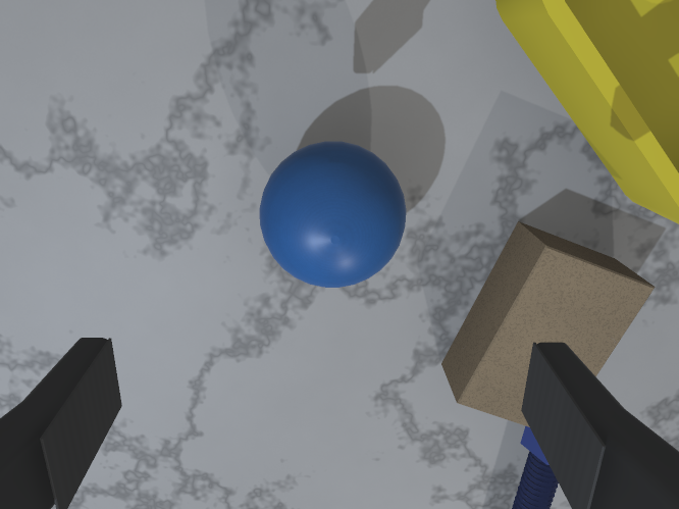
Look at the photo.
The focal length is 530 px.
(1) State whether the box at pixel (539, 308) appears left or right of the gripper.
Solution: right
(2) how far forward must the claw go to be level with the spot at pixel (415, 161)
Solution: 15.1 cm
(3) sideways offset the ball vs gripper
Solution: 0.4 cm right
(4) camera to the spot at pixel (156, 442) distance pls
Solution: 32.8 cm
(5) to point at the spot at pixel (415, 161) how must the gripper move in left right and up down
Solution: 4.7 cm right; 2.0 cm up
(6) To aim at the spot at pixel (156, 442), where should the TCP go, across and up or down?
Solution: 10.1 cm left; 15.6 cm down
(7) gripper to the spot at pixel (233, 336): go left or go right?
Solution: left
